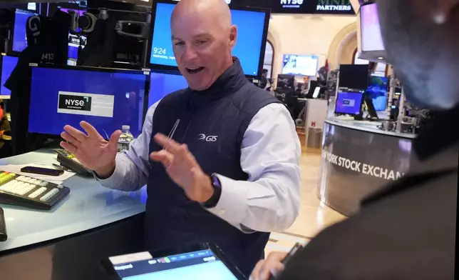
The estimated distance from the smartwatch at (x=216, y=193) to the mobile phone on desk at (x=42, y=171) is 0.8 m.
The distance from the camera to the mobile phone on desk at (x=42, y=171) minus the distance to the smartwatch at (x=216, y=193) comes out to 0.6 m.
The distance from the camera to the surface at (x=179, y=156) comes out to 1.8 m.
